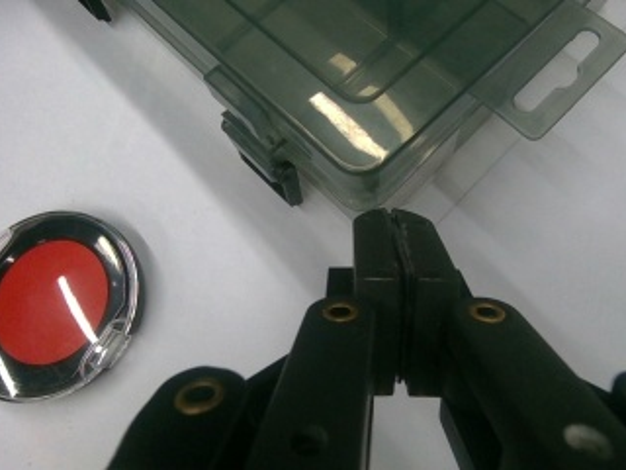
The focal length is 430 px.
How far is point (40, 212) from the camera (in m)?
0.154
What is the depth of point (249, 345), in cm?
13.4
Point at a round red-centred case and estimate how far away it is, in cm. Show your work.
Position in the image: (49, 306)
Edge pixels: (47, 214), (47, 396)
Size in pixels = 396 − 214 = 182 px
Physical size ≈ 5.9 cm
Distance = focal length × physical size ÷ size in pixels = 430 × 5.9 ÷ 182 = 13.9 cm
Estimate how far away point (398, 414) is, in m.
0.125
